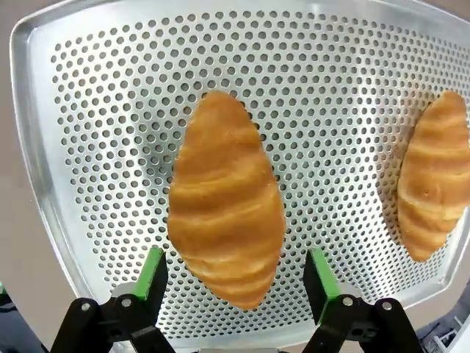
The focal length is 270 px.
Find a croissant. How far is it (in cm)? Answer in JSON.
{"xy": [226, 199], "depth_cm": 13.1}
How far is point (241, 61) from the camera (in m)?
0.146
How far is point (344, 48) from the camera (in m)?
0.149
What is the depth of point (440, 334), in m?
1.726
